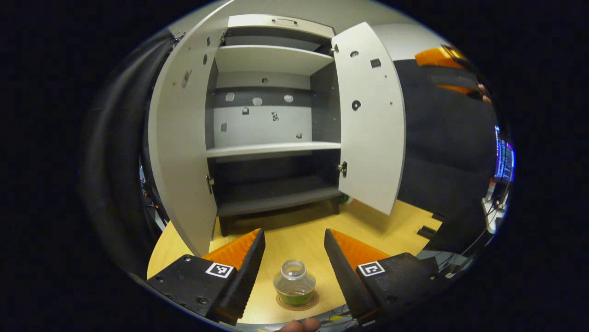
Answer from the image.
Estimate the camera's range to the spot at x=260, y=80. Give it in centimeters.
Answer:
59.3 centimeters
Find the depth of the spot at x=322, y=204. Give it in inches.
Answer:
27.3 inches
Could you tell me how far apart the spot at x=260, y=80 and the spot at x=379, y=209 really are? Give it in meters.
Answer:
0.786 meters
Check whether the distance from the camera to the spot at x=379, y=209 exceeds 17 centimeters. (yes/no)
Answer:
Yes
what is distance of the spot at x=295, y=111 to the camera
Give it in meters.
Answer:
0.692 meters
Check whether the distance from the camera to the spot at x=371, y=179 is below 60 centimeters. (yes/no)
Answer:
Yes
